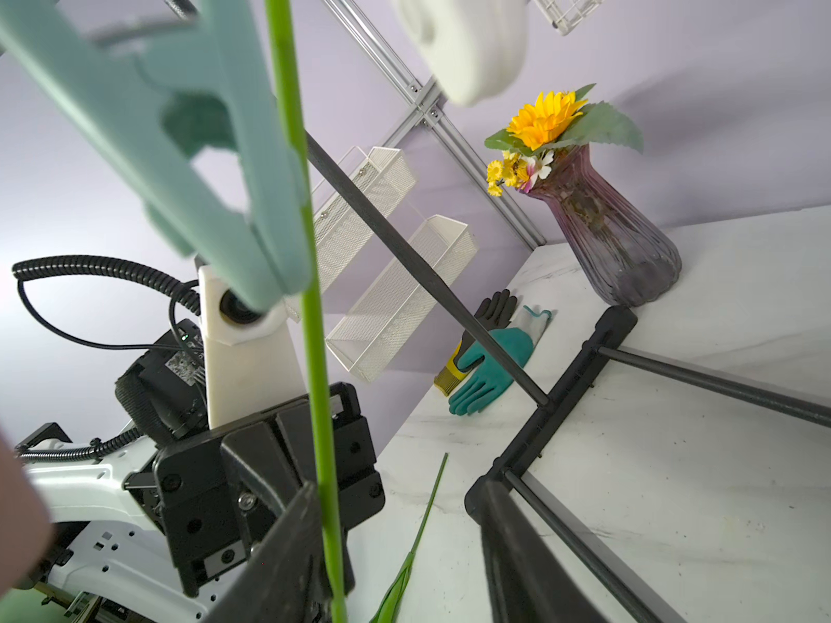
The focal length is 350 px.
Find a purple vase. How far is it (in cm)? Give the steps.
Position in the image: (626, 254)
Endpoints: (551, 171), (659, 296)
Apparent size = √((659 − 551)² + (296 − 171)²) = 165 px
Actual size ≈ 20.8 cm
Depth = focal length × actual size ÷ apparent size = 350 × 20.8 ÷ 165 = 44.1 cm
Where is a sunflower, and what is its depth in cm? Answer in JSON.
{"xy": [543, 120], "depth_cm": 34.9}
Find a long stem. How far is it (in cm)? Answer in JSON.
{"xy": [332, 526], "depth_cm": 10.7}
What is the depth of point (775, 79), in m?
0.341
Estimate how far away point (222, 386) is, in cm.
16.8
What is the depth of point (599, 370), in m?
0.437
